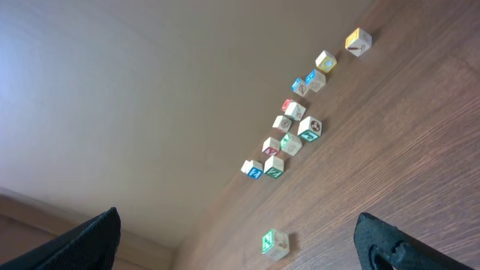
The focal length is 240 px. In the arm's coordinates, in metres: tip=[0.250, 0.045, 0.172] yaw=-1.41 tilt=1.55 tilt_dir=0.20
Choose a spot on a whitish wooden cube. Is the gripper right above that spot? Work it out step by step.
Whitish wooden cube: pixel (275, 244)
Where the gripper would land: below the image
Error right in the image ≈ -0.170 m
Error up in the image ≈ 0.175 m
Image right, in the arm's axes = (cos(yaw), sin(yaw)) = (cos(-1.41), sin(-1.41)) = (0.160, -0.987)
Image up, in the arm's axes = (-sin(yaw), cos(yaw)) = (0.987, 0.160)
Move = error right * image right + error up * image up = -0.170 * (0.160, -0.987) + 0.175 * (0.987, 0.160) = (0.146, 0.196) m
New position = tip + move = (0.250, 0.045) + (0.146, 0.196) = (0.396, 0.241) m
Length of the move = sqrt(0.146^2 + 0.196^2) = 0.244 m
Lined up (within 0.02 m)? 0.244 >= 0.02, so no
